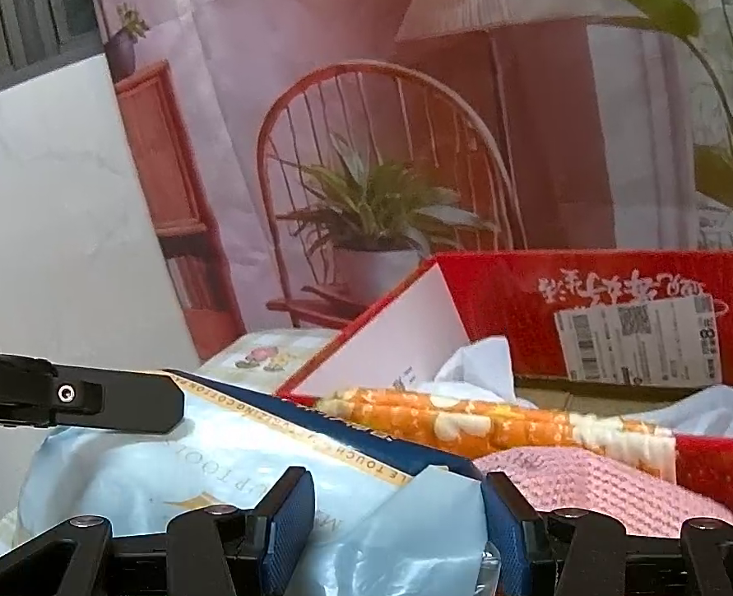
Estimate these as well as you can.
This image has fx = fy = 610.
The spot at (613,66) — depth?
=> 56.1 cm
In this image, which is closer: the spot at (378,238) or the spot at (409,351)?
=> the spot at (409,351)
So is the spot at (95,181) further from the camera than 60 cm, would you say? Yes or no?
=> yes
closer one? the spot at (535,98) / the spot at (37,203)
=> the spot at (535,98)
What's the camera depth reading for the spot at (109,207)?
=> 124.5 cm
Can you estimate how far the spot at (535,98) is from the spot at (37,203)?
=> 103.0 cm
